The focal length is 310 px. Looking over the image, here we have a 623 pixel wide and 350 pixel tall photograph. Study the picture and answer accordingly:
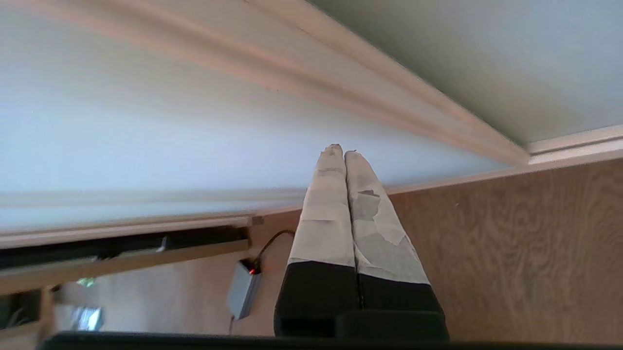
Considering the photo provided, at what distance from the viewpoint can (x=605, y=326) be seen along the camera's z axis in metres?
0.622

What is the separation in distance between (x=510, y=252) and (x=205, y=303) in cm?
131.1

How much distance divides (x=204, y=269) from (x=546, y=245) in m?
1.359

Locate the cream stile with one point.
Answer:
(370,77)

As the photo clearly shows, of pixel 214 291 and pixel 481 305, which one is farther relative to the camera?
pixel 214 291

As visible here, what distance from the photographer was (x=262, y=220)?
124.5cm

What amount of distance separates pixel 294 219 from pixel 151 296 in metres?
1.285

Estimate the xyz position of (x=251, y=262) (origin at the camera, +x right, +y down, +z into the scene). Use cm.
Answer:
(-25.7, 35.8, 127.7)

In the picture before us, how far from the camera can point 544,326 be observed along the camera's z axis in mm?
679

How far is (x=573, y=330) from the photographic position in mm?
650

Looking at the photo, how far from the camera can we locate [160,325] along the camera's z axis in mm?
1753

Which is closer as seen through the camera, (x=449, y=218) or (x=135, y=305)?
(x=449, y=218)

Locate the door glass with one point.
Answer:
[146,121]

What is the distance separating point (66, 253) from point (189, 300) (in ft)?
2.687

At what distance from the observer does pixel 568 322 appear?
2.148 ft

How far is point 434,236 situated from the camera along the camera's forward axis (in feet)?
2.726

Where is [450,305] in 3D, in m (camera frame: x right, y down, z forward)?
(0.348, 0.334, 0.797)

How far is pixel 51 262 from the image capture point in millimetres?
862

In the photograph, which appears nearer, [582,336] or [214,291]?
[582,336]
